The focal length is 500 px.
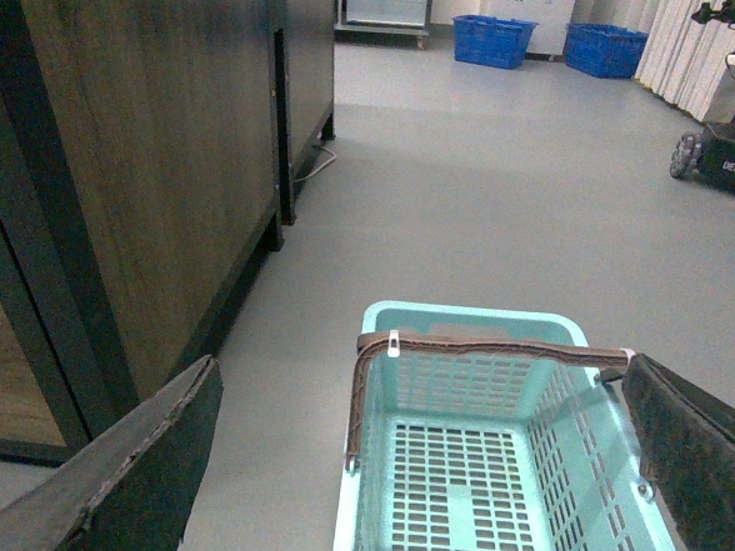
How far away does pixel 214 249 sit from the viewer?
790 millimetres

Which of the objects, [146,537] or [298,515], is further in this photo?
[298,515]

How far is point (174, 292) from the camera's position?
658 millimetres

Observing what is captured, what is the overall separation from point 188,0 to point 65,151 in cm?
31.0

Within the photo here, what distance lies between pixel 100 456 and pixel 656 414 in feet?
0.306

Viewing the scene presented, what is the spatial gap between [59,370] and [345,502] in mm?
334

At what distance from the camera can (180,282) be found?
673mm

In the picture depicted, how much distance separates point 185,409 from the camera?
0.270ft

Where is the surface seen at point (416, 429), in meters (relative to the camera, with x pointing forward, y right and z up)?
(0.744, 0.074, -0.230)

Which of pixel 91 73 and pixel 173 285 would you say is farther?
pixel 173 285

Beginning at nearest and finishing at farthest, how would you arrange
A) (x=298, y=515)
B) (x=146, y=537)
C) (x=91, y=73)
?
1. (x=146, y=537)
2. (x=91, y=73)
3. (x=298, y=515)

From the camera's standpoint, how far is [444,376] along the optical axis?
72.2 centimetres

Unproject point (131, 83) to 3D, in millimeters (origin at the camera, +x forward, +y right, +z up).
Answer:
(515, -245, 200)

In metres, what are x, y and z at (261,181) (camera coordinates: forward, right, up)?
(1.009, -0.213, 0.189)

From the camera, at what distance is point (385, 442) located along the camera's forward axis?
2.369ft

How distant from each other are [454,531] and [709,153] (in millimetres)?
1494

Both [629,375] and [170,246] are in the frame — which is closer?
[629,375]

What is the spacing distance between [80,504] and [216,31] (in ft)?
2.591

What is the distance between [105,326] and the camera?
51.2 centimetres

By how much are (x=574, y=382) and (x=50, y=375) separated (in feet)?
1.990

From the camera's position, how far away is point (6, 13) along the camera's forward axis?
1.155 ft

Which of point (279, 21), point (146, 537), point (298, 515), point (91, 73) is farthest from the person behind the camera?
point (279, 21)

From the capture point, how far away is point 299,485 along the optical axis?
66.1 cm
